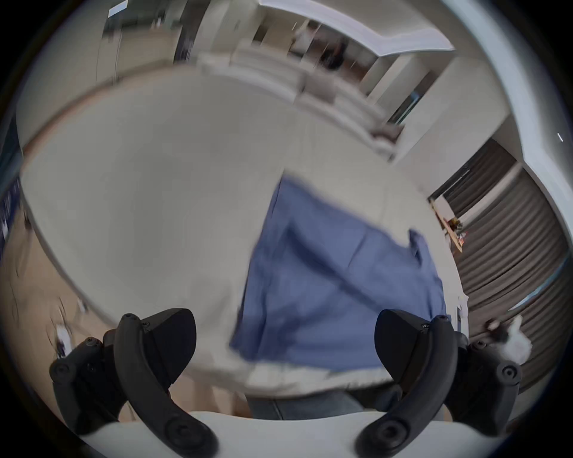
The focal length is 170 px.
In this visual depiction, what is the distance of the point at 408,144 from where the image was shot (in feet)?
4.953

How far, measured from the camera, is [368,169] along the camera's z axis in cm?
66.0

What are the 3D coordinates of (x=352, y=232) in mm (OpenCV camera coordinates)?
(144, 6, 355)

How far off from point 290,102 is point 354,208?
1.722 m

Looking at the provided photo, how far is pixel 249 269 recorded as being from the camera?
0.748 feet

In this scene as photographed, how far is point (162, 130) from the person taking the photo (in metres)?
0.265

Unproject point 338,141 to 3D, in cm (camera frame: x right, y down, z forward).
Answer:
(23.2, -39.5, 67.3)

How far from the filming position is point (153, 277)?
0.160 m

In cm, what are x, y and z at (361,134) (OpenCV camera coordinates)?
(91.4, -115.9, 173.1)

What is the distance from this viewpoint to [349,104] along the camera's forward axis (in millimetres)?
1807

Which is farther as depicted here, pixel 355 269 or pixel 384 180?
pixel 384 180

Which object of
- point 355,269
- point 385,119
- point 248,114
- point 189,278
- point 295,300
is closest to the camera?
point 189,278

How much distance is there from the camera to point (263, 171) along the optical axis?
32.9 centimetres

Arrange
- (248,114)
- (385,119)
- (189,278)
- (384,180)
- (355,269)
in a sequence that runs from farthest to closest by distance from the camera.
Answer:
(385,119), (384,180), (248,114), (355,269), (189,278)

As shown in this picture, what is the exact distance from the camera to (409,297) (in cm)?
34.5

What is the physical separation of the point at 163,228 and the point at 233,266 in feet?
0.366

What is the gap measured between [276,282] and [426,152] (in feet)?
7.218

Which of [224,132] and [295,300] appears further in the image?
[224,132]

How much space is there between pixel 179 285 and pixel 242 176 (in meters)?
0.214

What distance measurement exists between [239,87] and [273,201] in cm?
71.6

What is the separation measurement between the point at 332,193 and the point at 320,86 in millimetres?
2124

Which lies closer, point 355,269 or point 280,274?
point 280,274

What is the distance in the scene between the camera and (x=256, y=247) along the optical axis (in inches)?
9.78
